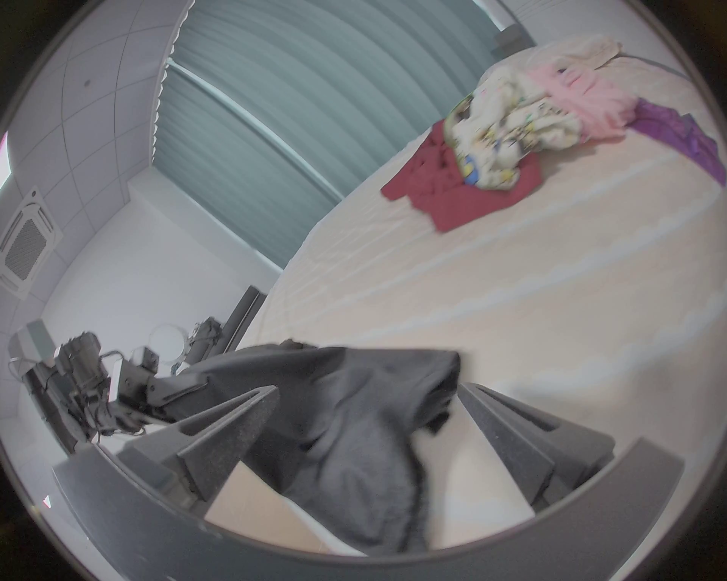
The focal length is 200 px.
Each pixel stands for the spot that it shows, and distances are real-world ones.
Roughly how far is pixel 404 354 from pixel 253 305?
2605 millimetres

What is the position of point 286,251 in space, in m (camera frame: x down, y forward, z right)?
(-0.511, 2.430, -0.993)

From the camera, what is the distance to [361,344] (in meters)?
0.247

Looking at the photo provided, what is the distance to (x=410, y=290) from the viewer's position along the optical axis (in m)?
0.236

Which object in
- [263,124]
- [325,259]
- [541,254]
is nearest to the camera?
[541,254]

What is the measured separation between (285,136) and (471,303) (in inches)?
73.95

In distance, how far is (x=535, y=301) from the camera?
11.8 cm

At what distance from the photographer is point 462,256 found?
20.2 centimetres

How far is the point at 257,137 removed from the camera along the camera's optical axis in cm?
132.1

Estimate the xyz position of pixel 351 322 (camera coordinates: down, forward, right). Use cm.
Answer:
(4.7, 29.3, -1.7)

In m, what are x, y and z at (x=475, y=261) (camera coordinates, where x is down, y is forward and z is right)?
(-0.031, 0.185, 0.117)

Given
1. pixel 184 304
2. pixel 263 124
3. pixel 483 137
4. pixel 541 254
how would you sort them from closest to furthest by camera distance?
pixel 541 254, pixel 483 137, pixel 263 124, pixel 184 304

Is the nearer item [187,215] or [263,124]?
[263,124]

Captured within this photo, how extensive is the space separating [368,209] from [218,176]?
2179mm

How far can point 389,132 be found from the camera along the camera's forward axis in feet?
3.853

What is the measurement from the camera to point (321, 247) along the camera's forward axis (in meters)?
0.806

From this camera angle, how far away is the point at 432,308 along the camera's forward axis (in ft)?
0.638

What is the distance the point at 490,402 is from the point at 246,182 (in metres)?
2.396

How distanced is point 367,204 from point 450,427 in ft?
2.309

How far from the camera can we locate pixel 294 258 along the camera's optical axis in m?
1.251

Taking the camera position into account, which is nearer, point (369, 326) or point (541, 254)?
point (541, 254)

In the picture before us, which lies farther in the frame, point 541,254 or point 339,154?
point 339,154

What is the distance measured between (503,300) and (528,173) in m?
0.159
